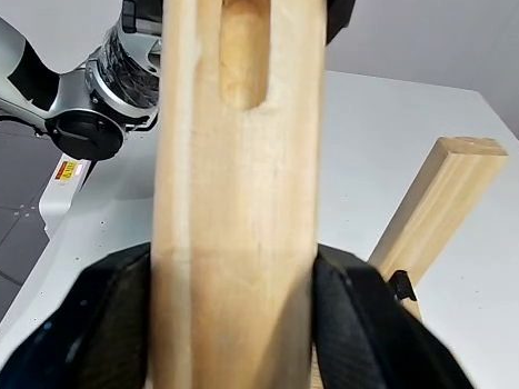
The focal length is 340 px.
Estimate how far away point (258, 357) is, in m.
0.078
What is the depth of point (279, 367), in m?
0.078
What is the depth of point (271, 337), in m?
0.079
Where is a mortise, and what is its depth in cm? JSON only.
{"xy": [246, 5], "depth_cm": 8.5}
